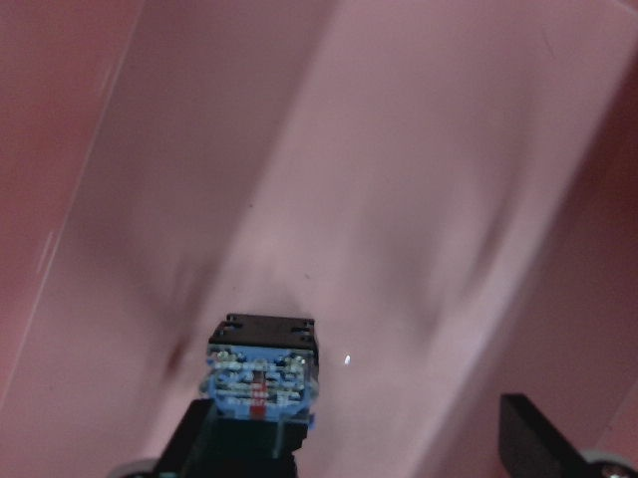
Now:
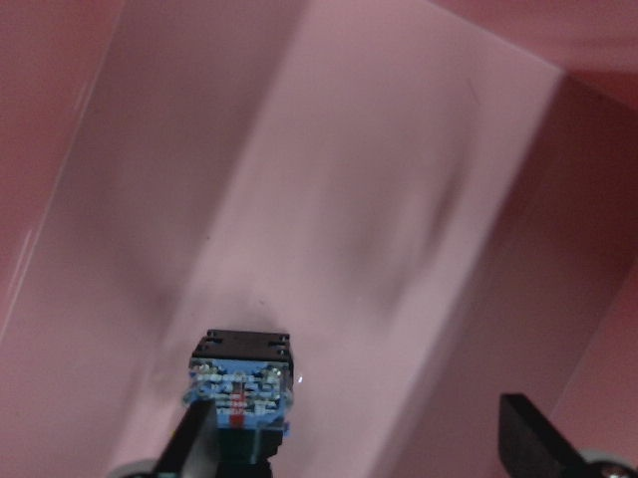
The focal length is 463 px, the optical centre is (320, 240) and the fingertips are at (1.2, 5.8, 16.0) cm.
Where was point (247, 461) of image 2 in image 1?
[269, 455]
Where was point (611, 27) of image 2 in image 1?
out of view
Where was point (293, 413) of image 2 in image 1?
[319, 405]
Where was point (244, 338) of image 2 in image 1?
[266, 323]
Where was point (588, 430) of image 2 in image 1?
out of view
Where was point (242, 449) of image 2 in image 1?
[264, 443]
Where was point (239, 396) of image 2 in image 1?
[260, 386]
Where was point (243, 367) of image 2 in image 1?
[264, 355]
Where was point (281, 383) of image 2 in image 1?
[305, 373]
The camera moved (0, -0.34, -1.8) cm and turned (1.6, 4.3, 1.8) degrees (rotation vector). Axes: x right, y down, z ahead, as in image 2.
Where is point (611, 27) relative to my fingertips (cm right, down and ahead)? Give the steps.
Match in image 1: out of view, so can't triangulate
Depth by eye ≈ 14.8 cm
Right of the camera = (x − centre x) × depth ÷ focal length = (611 − 320) × 14.8 ÷ 463 = 9.3 cm
Down from the camera = (y − centre y) × depth ÷ focal length = (27 − 240) × 14.8 ÷ 463 = -6.8 cm
From the fingertips = (right, down, depth) − fingertips = (9.3, -6.8, 14.8) − (1.2, 5.8, 16.0) = (8.1, -12.6, -1.2) cm
Would the fingertips close on that exact spot? no
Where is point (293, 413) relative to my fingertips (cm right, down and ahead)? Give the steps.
Match in image 1: (319, 405)
Lens distortion: small
With the camera's turn undone = (319, 405) rotated by (-1.6, -4.3, -1.8) degrees = (289, 421)
Shift in y = 421 − 413 = 8 px, too small to triangulate
Depth by eye ≈ 19.0 cm
Right of the camera = (x − centre x) × depth ÷ focal length = (293 − 320) × 19.0 ÷ 463 = -1.1 cm
Down from the camera = (y − centre y) × depth ÷ focal length = (413 − 240) × 19.0 ÷ 463 = 7.1 cm
From the fingertips = (right, down, depth) − fingertips = (-1.1, 7.1, 19.0) − (1.2, 5.8, 16.0) = (-2.3, 1.3, 3.0) cm
Would the fingertips close on that exact spot? no
